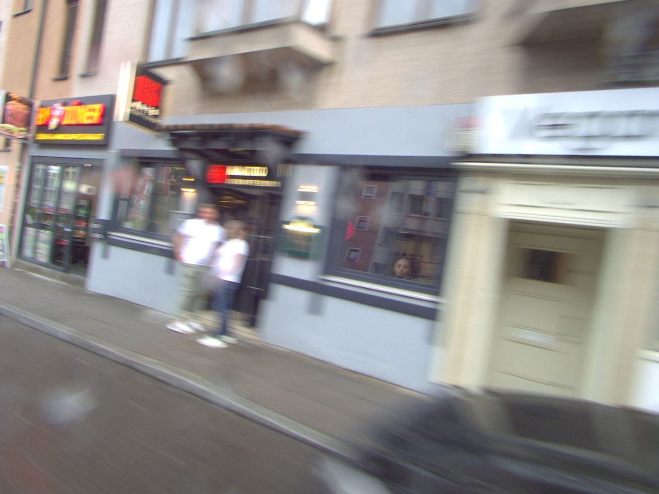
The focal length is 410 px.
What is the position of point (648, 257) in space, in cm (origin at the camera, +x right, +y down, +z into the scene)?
(300, 10, 397)

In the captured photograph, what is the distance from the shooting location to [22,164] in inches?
386

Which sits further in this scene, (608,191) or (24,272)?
(24,272)

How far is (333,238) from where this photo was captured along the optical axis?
18.4ft

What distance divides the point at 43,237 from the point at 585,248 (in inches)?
472

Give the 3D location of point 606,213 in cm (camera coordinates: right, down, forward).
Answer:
(272, -32, 416)

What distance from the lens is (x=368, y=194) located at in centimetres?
1116

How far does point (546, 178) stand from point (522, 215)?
0.43m

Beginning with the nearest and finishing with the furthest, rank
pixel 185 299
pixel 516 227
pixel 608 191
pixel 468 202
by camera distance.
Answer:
pixel 608 191 → pixel 468 202 → pixel 516 227 → pixel 185 299

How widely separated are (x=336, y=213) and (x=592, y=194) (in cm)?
290

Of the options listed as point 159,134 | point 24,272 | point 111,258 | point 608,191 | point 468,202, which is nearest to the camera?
point 608,191

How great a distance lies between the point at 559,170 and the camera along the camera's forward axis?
4266 millimetres

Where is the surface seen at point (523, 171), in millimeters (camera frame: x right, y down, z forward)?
(2056, -768, 4440)

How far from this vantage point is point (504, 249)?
17.7 feet

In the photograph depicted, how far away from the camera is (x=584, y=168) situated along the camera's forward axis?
13.6ft

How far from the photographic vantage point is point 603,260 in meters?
4.93

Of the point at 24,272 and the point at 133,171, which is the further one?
the point at 24,272

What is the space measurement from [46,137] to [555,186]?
1023cm

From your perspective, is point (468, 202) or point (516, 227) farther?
point (516, 227)

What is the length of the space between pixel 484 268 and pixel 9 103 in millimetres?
10706

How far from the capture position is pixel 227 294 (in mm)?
5428

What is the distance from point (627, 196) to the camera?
13.5ft

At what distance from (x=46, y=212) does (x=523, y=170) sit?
10375mm
